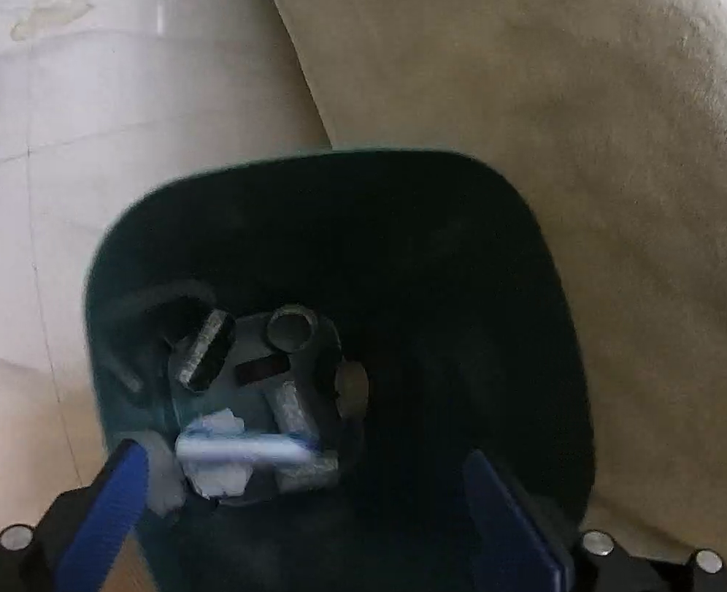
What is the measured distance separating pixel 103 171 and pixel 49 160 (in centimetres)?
6.8

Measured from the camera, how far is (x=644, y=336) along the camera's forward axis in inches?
7.09

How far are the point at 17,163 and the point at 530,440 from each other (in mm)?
547

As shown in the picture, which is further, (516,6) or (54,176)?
(54,176)

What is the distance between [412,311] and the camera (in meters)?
0.34

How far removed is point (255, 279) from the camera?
34.6cm

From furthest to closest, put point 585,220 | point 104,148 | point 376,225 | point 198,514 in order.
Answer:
point 104,148 → point 198,514 → point 376,225 → point 585,220

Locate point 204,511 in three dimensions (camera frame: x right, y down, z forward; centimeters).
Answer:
(-13.0, 18.2, 32.9)

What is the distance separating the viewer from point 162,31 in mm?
470

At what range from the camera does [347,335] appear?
0.44 metres

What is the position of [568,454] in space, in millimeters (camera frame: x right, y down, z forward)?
(117, 85, 221)

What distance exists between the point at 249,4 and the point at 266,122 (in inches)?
8.70

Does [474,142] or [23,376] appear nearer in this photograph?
[474,142]

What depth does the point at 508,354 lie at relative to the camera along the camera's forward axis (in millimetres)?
262

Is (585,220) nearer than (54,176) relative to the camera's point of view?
Yes

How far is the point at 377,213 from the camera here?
0.27 metres

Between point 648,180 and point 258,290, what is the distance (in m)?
0.31

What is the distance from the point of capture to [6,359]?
332 mm

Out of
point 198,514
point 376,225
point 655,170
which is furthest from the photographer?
point 198,514

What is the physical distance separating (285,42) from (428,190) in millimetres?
428

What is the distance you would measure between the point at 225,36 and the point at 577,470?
598 mm

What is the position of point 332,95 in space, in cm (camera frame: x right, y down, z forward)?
(-2.4, -18.6, 38.6)

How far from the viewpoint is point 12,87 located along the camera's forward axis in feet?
1.25
